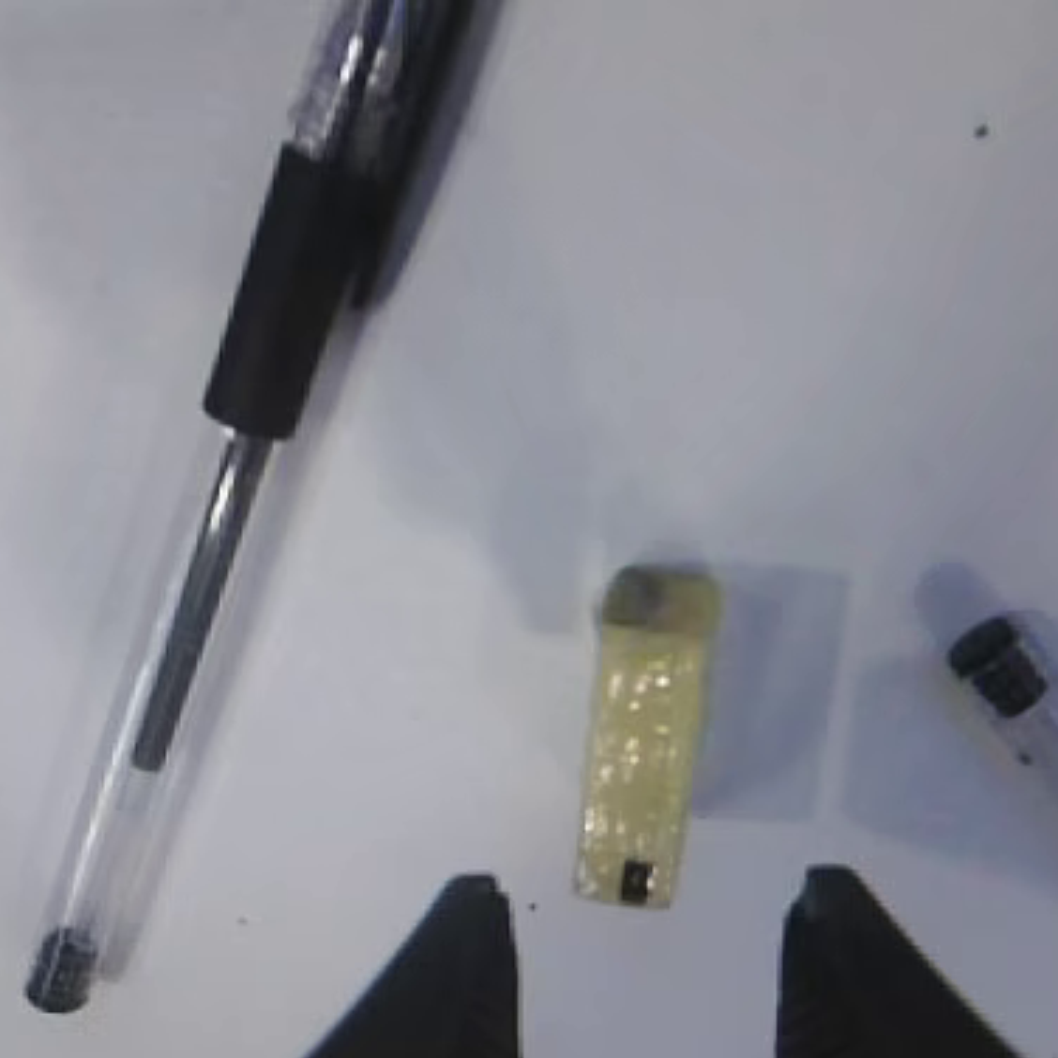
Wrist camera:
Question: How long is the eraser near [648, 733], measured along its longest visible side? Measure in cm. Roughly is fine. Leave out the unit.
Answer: 4

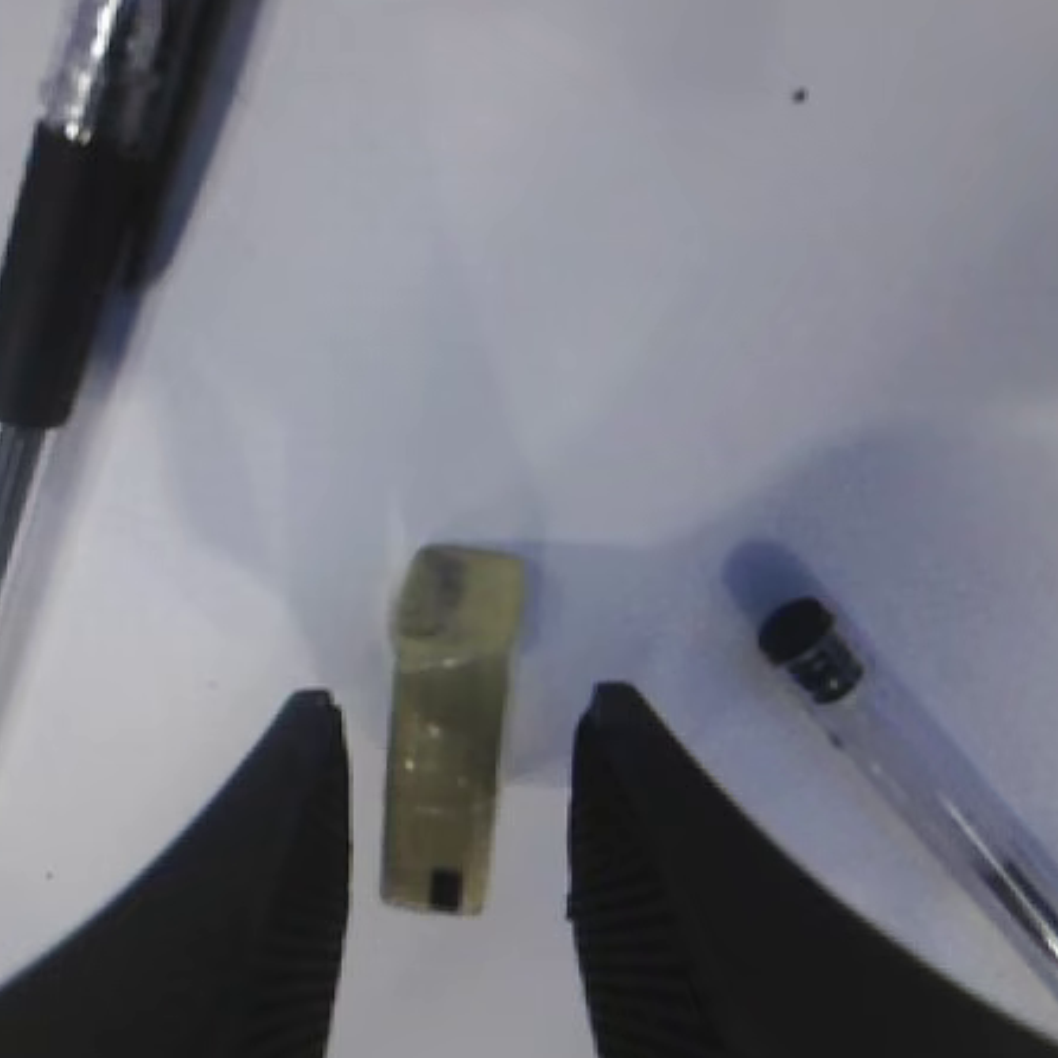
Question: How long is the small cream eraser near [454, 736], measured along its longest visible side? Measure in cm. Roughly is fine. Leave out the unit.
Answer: 4

